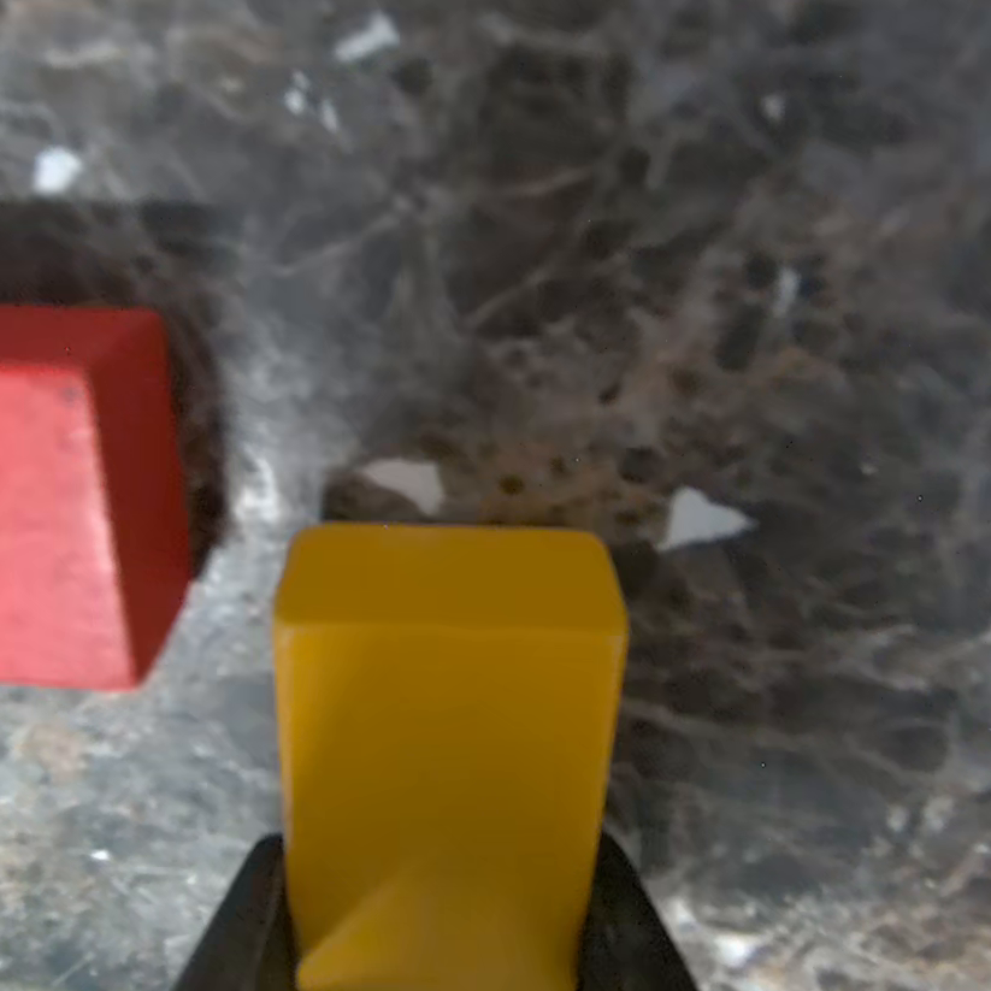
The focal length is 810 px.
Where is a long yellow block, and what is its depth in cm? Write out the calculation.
Location: (450, 633)
Edge pixels: (287, 816), (600, 816)
Size in the image = 600 - 287 = 313 px
Actual size ≈ 2.8 cm
Depth = focal length × actual size / size in the image = 810 × 2.8 / 313 = 7.2 cm
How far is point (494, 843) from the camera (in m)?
0.074
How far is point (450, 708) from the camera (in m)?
0.069
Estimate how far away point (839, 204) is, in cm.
6.4
